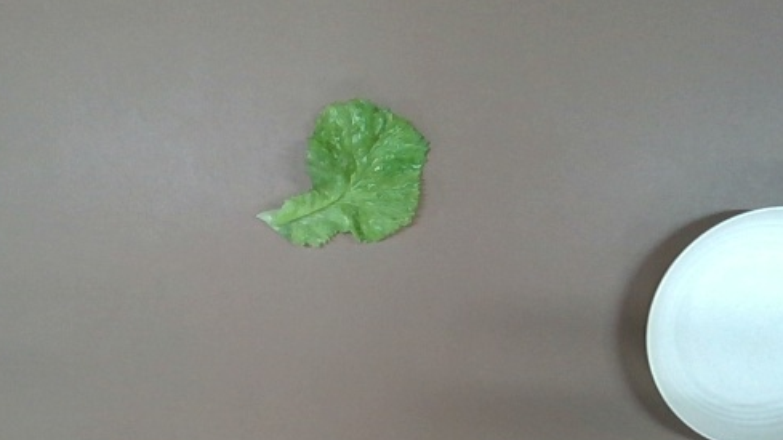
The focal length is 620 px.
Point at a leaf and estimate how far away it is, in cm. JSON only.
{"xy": [367, 152], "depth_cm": 58.3}
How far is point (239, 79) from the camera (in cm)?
58.9
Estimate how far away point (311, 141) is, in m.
0.587
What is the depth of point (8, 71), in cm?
60.3
